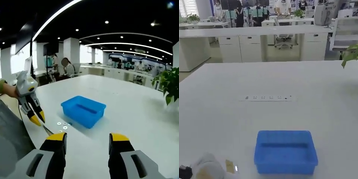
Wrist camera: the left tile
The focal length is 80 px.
The z-distance from the camera to the spot at pixel <27, 49> is 8.8 ft.
Judging by eye, the spot at pixel <135, 55> is 14.3 ft from the camera.
The estimated distance from the spot at pixel <135, 55> to the spot at pixel <131, 47> is 2.1 ft.
The depth of the spot at pixel <131, 47> is 14.0 ft.
Between the spot at pixel <59, 56> and the spot at pixel <110, 70>, the nearer to the camera turns out to be the spot at pixel <110, 70>.
Of the spot at pixel <98, 122> and the spot at pixel <113, 105>, the one with the larger depth is the spot at pixel <113, 105>.
In the real scene, the spot at pixel <27, 49> and the spot at pixel <110, 70> are separated by 13.6 ft, point to point.
